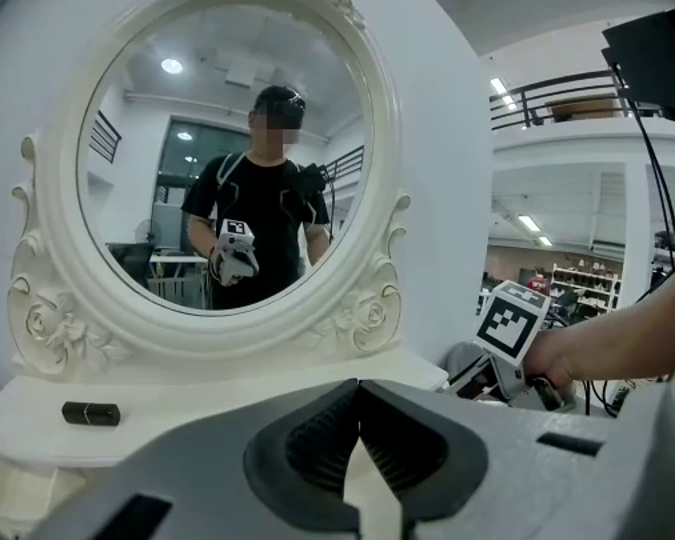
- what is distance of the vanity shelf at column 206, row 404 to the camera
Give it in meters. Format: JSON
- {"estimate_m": 0.201}
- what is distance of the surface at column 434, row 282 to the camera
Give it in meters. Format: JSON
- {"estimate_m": 0.491}
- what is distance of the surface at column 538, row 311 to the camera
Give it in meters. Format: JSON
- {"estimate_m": 0.135}
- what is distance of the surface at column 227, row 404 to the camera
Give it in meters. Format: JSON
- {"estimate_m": 0.211}
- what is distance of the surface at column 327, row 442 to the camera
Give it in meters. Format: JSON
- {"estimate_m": 0.070}
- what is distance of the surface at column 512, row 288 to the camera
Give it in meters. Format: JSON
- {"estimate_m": 0.172}
